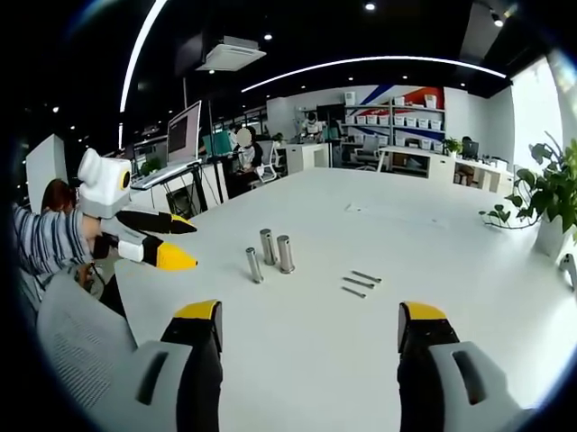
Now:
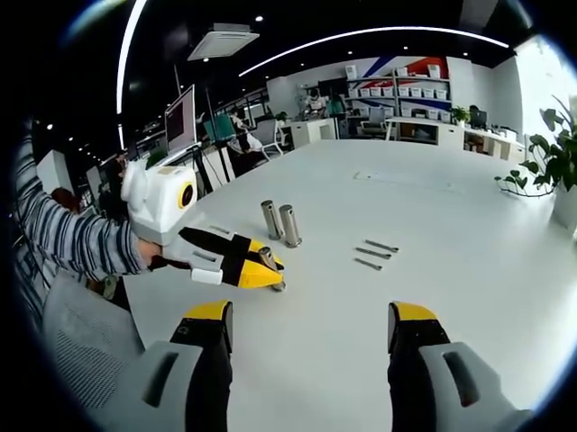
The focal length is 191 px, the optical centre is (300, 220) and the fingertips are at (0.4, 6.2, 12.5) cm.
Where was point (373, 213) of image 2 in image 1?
[361, 246]
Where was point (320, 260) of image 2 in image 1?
[311, 287]
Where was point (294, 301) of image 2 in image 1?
[285, 324]
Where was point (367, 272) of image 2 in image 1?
[353, 300]
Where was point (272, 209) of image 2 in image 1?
[270, 237]
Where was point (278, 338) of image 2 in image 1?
[269, 355]
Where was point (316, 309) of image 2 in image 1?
[306, 330]
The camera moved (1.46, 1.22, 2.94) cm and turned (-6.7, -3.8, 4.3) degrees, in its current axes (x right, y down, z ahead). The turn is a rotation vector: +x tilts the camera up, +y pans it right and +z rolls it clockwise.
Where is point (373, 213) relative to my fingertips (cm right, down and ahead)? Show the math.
In image 1: (361, 246)
Lens distortion: small
With the camera's turn undone = (361, 246) rotated by (6.7, 3.8, -4.3) degrees = (376, 219)
Disparity in y = 219 - 213 = 6 px, too small to triangulate
Depth by eye ≈ 33.7 cm
Right of the camera ≈ 13.7 cm
Down from the camera ≈ -1.2 cm
From the fingertips = (right, down, depth) - fingertips = (13.7, -1.2, 33.7) - (0.4, 6.2, 12.5) = (13.3, -7.4, 21.2) cm
Is that point where the fingertips would close? no
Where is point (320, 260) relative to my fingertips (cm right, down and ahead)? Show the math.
In image 1: (311, 287)
Lens distortion: small
With the camera's turn undone = (311, 287) rotated by (6.7, 3.8, -4.3) degrees = (327, 262)
Disparity in x = 327 - 320 = 7 px, too small to triangulate
Depth by eye ≈ 26.3 cm
Right of the camera ≈ 2.8 cm
Down from the camera ≈ 5.7 cm
From the fingertips = (right, down, depth) - fingertips = (2.8, 5.7, 26.3) - (0.4, 6.2, 12.5) = (2.4, -0.5, 13.8) cm
Is that point where the fingertips would close? no
